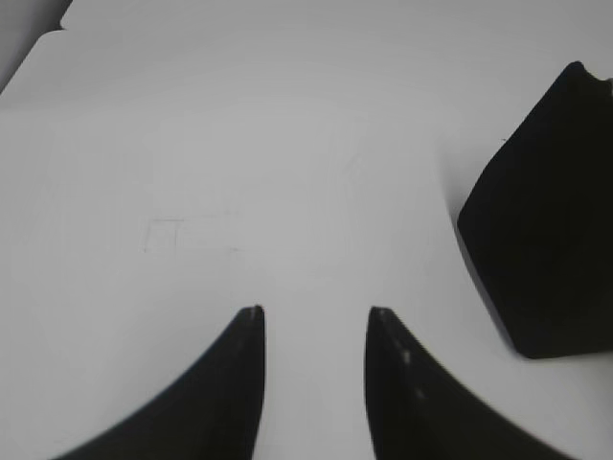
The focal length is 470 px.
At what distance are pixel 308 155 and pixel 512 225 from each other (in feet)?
0.58

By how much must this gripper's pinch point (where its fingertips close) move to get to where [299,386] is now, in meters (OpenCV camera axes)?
(-0.008, 0.067, 0.157)

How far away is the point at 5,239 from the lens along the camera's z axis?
338mm

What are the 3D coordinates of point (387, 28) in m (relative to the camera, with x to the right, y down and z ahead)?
(0.093, -0.225, 0.563)

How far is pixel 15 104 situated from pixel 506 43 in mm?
519

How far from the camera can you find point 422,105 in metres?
0.46

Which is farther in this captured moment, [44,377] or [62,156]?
[62,156]

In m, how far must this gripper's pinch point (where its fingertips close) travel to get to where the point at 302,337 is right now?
0.18

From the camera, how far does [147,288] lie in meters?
0.32

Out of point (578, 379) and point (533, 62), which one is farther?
point (533, 62)

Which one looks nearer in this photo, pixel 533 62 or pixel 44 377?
pixel 44 377

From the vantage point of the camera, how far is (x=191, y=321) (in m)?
0.30

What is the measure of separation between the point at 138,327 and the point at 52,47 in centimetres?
36.8

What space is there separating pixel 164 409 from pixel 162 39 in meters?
0.53

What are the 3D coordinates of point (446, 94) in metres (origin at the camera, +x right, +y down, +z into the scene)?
(0.138, -0.123, 0.475)

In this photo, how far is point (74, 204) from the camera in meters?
0.36

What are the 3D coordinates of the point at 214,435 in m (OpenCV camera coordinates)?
(-0.013, 0.031, 0.067)

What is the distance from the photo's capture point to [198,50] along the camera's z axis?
515mm

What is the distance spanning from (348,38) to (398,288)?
33.8 centimetres

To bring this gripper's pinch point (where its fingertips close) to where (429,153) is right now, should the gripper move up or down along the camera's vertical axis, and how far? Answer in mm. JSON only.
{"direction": "up", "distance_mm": 88}

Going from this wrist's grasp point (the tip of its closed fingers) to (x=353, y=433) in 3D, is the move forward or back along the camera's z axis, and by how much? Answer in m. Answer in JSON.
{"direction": "forward", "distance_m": 0.141}

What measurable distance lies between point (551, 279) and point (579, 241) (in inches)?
1.25

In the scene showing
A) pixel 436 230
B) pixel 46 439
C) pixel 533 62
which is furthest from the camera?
pixel 533 62

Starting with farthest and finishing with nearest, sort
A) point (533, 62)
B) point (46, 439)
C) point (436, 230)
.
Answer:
point (533, 62), point (436, 230), point (46, 439)

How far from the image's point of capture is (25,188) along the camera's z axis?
370 mm

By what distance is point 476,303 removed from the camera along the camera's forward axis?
12.57 inches

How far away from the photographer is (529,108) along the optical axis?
18.18 inches
